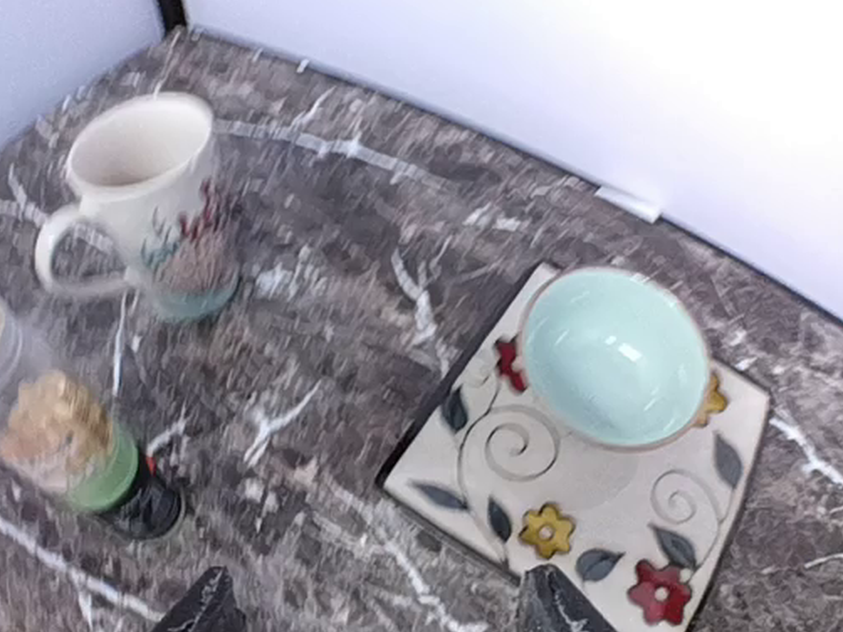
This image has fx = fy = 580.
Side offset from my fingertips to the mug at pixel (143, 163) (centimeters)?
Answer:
I'd say 16.0 cm left.
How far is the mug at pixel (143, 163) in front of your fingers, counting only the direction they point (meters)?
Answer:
Around 0.301 m to go.
